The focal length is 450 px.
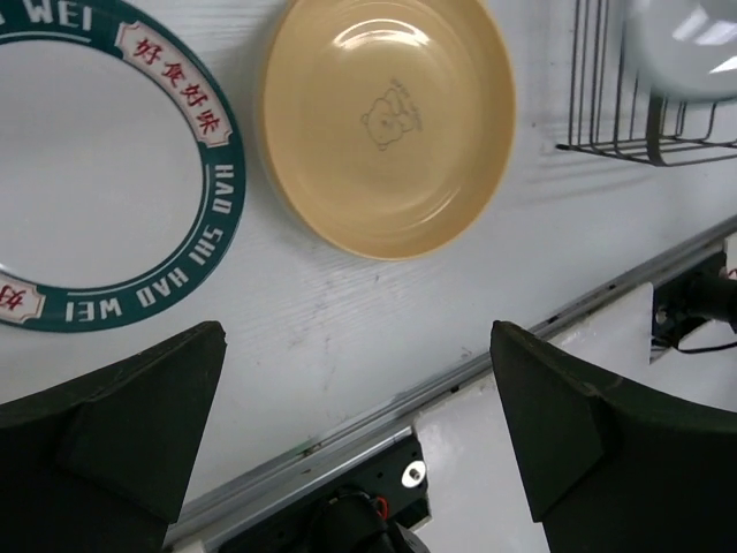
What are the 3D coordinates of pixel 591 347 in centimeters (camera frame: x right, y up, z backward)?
(27.6, -8.1, -56.3)

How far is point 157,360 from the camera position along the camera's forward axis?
107 millimetres

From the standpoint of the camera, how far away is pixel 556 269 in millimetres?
499

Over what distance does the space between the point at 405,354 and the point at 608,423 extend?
1.110 ft

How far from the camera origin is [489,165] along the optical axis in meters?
0.365

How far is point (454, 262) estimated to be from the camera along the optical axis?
0.418m

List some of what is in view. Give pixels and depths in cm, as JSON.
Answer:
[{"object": "yellow plate", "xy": [386, 121], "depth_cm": 32.8}]

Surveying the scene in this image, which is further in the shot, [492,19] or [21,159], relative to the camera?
[492,19]

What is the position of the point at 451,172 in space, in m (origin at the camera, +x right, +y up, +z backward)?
(0.066, 0.092, -0.374)

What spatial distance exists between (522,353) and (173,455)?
0.094 m

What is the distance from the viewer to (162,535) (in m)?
0.109

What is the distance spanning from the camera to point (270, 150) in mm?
272

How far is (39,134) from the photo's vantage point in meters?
0.238

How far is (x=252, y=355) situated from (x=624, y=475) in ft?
0.965

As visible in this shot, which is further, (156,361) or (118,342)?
(118,342)

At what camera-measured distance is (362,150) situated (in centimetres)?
33.1

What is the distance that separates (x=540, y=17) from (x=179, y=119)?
0.337m

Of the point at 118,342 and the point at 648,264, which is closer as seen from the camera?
the point at 118,342
